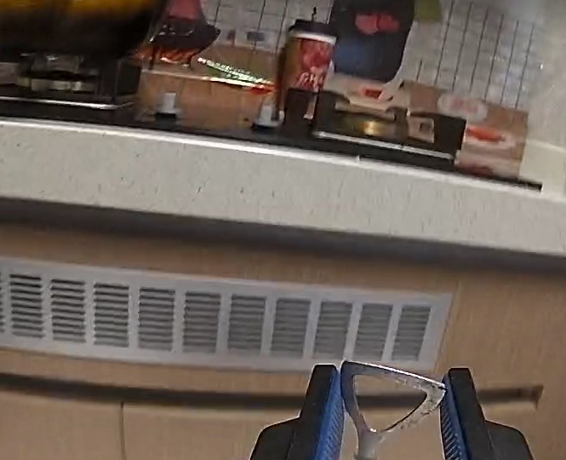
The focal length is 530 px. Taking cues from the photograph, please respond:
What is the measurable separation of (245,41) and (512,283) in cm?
66.0

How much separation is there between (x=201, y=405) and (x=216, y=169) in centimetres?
22.4

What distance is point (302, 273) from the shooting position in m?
0.43

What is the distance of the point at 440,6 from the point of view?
940mm

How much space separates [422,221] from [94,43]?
416 mm

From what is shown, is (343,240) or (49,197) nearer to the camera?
(49,197)

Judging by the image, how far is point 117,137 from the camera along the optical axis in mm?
353

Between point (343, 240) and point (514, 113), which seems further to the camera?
point (514, 113)

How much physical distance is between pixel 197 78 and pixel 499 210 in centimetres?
65.3

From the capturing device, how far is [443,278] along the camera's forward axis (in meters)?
0.46

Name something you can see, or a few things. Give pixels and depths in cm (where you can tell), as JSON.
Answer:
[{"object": "metal utensil", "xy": [366, 451]}, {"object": "counter", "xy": [132, 161], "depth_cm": 36.0}]

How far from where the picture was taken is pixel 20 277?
1.282 ft

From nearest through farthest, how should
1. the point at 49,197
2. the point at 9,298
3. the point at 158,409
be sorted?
1. the point at 49,197
2. the point at 9,298
3. the point at 158,409

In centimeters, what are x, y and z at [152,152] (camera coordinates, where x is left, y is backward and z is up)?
(9.3, -36.1, 5.4)

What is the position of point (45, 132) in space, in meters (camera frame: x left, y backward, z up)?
(0.172, -0.342, 0.068)

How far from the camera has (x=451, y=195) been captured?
40.6cm

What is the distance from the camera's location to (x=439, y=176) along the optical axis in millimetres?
406

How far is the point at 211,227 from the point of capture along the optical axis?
40.8cm
